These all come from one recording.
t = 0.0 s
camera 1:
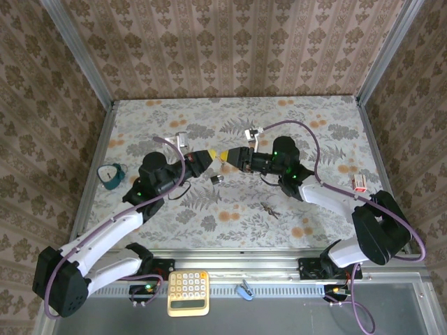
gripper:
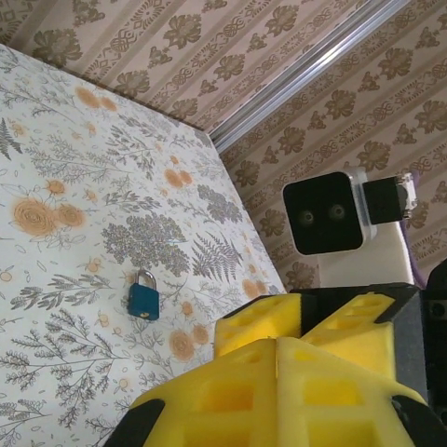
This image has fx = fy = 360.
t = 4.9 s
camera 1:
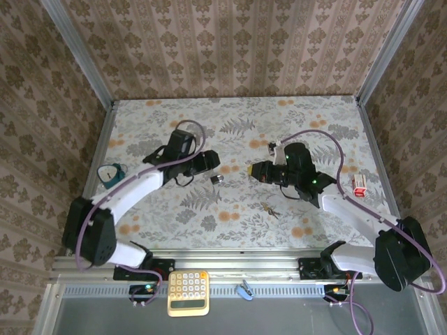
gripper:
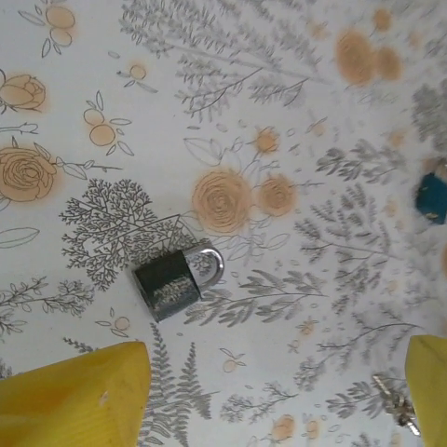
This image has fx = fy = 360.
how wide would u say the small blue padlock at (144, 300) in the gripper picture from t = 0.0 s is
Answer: Around 37 mm, I'd say.
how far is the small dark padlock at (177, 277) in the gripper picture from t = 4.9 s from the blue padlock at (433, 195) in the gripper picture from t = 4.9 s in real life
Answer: Just about 248 mm.
